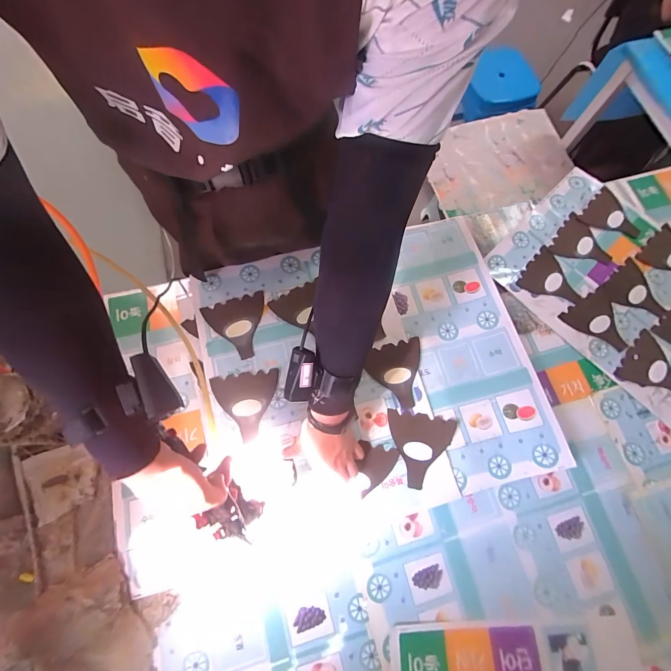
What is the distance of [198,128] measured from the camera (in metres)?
0.27

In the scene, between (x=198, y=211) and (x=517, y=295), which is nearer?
(x=198, y=211)

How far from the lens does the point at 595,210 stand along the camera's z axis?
2.620ft

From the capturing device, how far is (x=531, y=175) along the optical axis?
4.187 feet

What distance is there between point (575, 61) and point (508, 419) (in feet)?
6.35

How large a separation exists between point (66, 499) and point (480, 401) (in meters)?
0.74

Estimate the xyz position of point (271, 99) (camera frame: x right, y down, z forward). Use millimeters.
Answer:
(-50, -185, 255)

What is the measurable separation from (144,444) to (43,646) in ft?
1.40

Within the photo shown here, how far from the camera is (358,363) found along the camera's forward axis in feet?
1.34

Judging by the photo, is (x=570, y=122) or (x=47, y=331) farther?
(x=570, y=122)

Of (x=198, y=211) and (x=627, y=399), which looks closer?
(x=198, y=211)

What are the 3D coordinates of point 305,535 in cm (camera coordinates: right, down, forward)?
(-5.0, 33.0, 53.8)

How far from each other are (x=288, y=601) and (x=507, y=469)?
1.391 ft

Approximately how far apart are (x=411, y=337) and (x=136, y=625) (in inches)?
25.16

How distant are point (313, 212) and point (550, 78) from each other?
1.96 metres

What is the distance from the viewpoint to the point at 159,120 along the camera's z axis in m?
0.29

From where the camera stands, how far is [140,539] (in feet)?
1.72

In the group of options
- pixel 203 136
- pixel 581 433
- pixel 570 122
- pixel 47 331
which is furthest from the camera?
pixel 570 122

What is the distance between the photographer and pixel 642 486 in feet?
1.95

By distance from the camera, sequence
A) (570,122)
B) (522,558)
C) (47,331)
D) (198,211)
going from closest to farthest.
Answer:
(47,331) → (198,211) → (522,558) → (570,122)

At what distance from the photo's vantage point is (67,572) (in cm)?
50.3

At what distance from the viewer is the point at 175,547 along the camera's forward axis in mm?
521

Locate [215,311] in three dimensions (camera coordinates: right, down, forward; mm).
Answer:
(-235, -47, 636)
